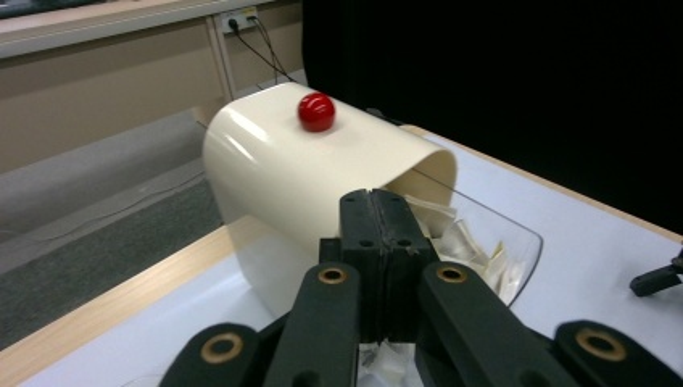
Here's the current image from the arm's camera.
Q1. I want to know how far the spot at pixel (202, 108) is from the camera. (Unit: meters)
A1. 2.00 m

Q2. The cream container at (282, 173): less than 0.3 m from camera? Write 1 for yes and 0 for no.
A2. 1

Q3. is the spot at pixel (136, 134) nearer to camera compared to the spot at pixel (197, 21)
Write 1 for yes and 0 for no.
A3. 0

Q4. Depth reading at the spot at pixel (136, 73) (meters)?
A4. 1.36 m

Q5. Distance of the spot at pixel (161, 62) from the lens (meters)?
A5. 1.40 m

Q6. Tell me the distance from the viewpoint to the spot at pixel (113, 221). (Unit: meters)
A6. 1.50 m

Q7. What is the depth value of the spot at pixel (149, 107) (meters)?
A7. 1.45 m

